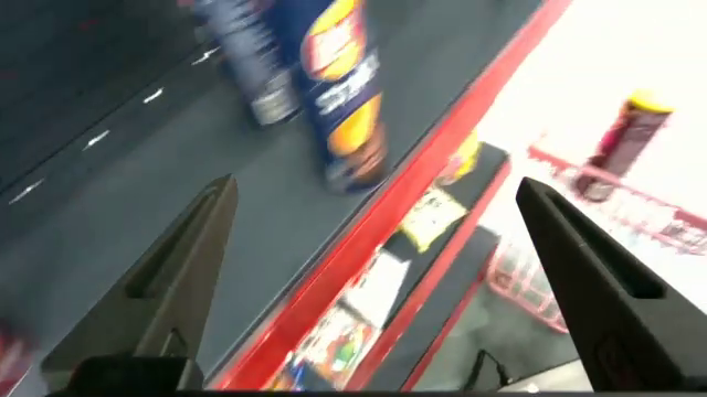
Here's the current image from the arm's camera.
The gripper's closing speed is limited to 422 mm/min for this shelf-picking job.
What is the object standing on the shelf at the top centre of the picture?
It is a dark blue cylindrical container with yellow-orange graphics.
So how far away from us is the blue can at pixel x=343, y=88 in this picture (cm)? No need to be exact.
24
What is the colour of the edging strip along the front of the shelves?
Red
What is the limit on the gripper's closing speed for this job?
422 mm/min
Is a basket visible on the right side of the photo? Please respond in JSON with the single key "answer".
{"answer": "yes"}
Can you tell how far point x=452, y=238 is from the camera (cm)? No need to be exact.
75
